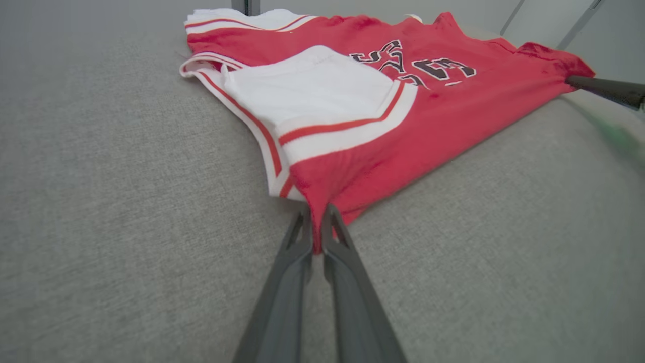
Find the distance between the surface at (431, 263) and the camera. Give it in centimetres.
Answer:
13.0
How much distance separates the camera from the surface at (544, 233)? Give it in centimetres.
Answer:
16.3
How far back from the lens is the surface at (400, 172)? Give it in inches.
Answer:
6.0
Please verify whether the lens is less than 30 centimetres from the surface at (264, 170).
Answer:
Yes.
